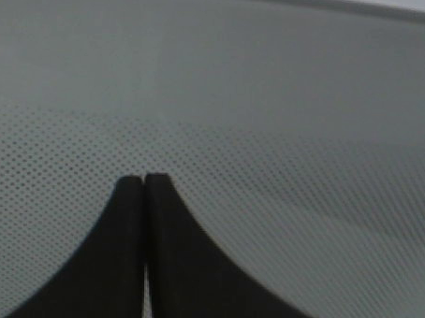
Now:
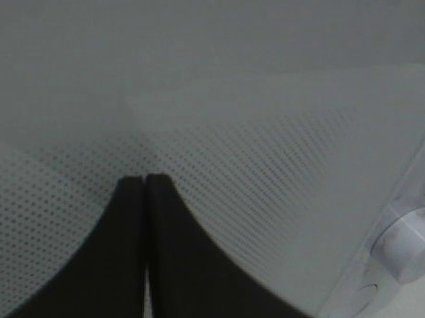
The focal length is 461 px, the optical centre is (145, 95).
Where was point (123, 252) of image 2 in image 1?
on the gripper
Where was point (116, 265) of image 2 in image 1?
on the gripper
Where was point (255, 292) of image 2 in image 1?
on the gripper
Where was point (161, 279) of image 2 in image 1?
on the gripper
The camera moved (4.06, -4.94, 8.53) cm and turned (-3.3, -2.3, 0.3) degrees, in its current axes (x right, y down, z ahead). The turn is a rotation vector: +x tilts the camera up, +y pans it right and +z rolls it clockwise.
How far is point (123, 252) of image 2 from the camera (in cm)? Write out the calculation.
Same point in image 1: it moves with the camera, so can't triangulate
Depth by eye: about 8.2 cm
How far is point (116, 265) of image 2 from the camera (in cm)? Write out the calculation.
Same point in image 1: it moves with the camera, so can't triangulate
Depth by eye: about 7.8 cm
